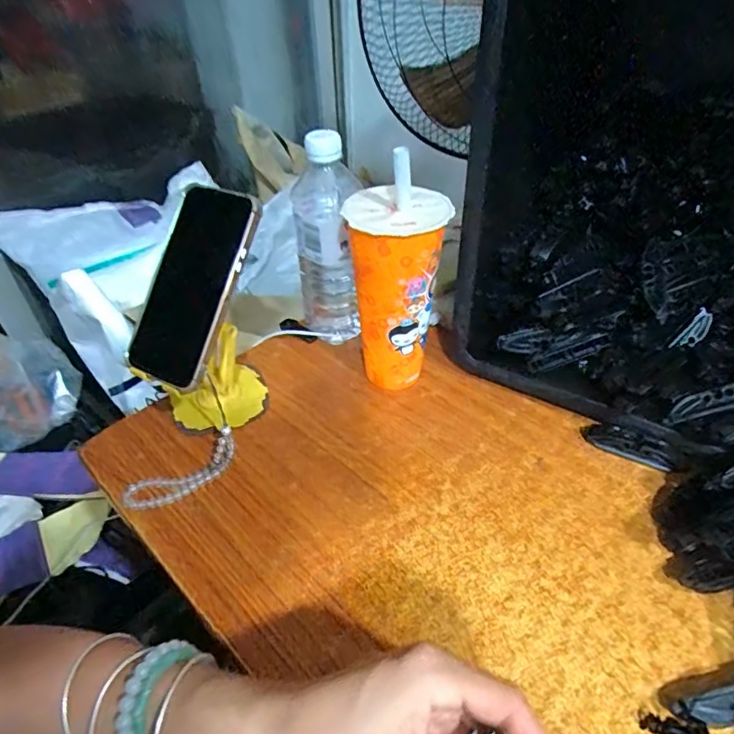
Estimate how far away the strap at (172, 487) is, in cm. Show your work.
Edges: (127, 508), (235, 442)
Physical span: about 10.5 cm
Span in the image = sqrt((235 - 127)^2 + (508 - 442)^2) = 127 px
Focal length: about 520 px
Depth = focal length * physical span / span in the image = 520 * 10.5 / 127 = 43.0 cm
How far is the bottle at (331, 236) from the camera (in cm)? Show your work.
Edges: (328, 129), (324, 340)
Physical span: about 21.2 cm
Span in the image = sqrt((328 - 324)^2 + (340 - 129)^2) = 211 px
Depth = focal length * physical span / span in the image = 520 * 21.2 / 211 = 52.2 cm
